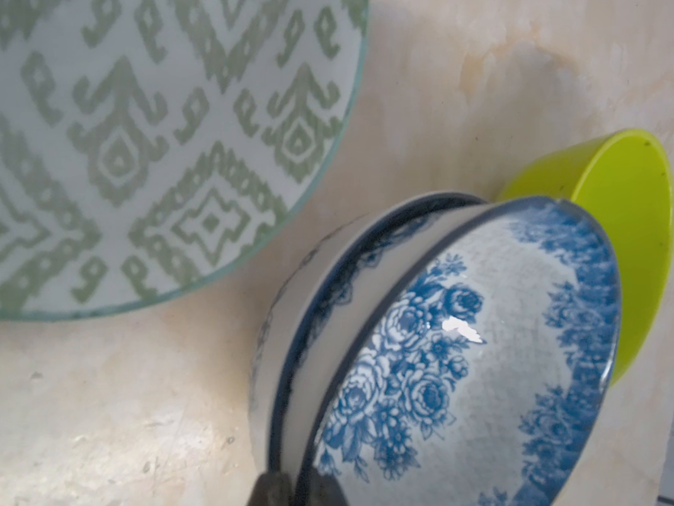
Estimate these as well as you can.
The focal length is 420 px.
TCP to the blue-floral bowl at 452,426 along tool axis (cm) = 4
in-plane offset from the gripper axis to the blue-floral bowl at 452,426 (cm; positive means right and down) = [6, 4]
